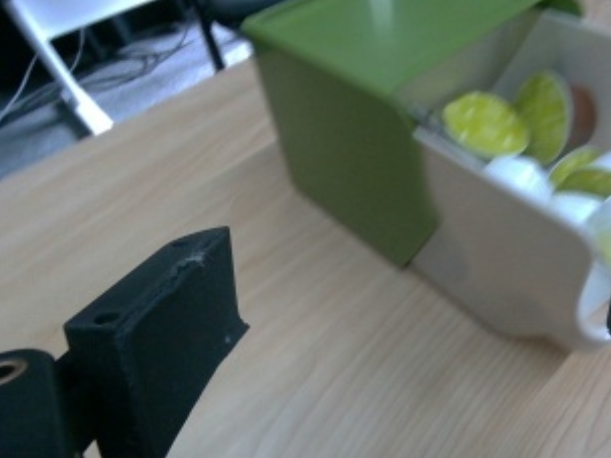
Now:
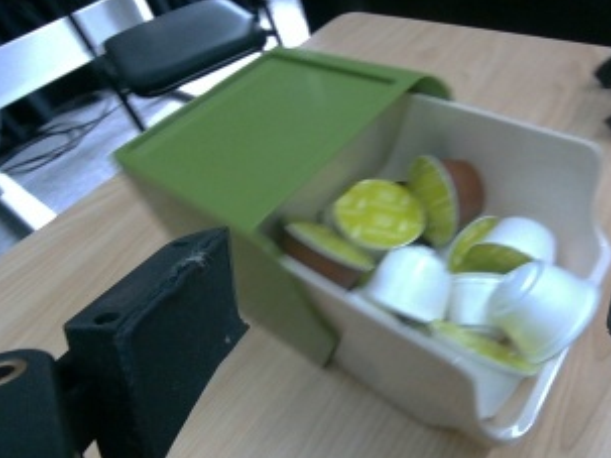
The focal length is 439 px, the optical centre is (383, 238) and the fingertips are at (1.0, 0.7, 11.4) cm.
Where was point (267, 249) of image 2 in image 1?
[402, 113]
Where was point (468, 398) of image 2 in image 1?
[579, 277]
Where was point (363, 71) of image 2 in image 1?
out of view
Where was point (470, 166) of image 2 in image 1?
[586, 92]
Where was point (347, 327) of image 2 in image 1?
[453, 212]
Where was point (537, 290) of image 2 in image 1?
out of view
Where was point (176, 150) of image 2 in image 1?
[307, 26]
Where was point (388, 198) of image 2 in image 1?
[495, 113]
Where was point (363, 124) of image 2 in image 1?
[491, 26]
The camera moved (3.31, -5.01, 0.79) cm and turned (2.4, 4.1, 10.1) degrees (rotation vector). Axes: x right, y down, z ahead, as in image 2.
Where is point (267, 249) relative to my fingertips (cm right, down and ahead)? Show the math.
In image 1: (402, 113)
Lens distortion: small
With the camera's turn undone = (402, 113) rotated by (-2.4, -4.1, -10.1) degrees = (350, 134)
Shift in y = 134 - 249 = -115 px
Pixels from centre = 134 - 238 = -104 px
Depth = (focal length * move down - pixels from centre * move ahead) / shift = (439 * (-5.01) - (-104) * 0.79) / (-115) = (-2199.39 - (-82.16)) / (-115) = -2117.23 / (-115) = 18.4 cm
Right of the camera = (x - centre x) * depth / focal length = (267 - 383) * 18.4 / 439 = -4.9 cm
Down from the camera = (y - centre y) * depth / focal length = (249 - 238) * 18.4 / 439 = 0.5 cm
Offset = (right, down, depth) - fingertips = (-4.9, 0.5, 18.4) - (1.0, 0.7, 11.4) = (-5.9, -0.2, 7.0) cm
Between the fingers? no
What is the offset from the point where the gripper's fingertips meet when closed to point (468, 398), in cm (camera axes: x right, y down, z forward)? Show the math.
In image 1: (579, 277)
Lens distortion: small
With the camera's turn undone = (579, 277) rotated by (-2.4, -4.1, -10.1) degrees = (548, 263)
Shift in y = 263 - 398 = -135 px
Pixels from centre = 263 - 238 = 25 px
Depth = (focal length * move down - pixels from centre * move ahead) / shift = (439 * (-5.01) - 25 * 0.79) / (-135) = (-2199.39 - 19.75) / (-135) = -2219.14 / (-135) = 16.4 cm
Right of the camera = (x - centre x) * depth / focal length = (468 - 383) * 16.4 / 439 = 3.2 cm
Down from the camera = (y - centre y) * depth / focal length = (398 - 238) * 16.4 / 439 = 6.0 cm
Offset = (right, down, depth) - fingertips = (3.2, 6.0, 16.4) - (1.0, 0.7, 11.4) = (2.2, 5.3, 5.0) cm
Between the fingers? no
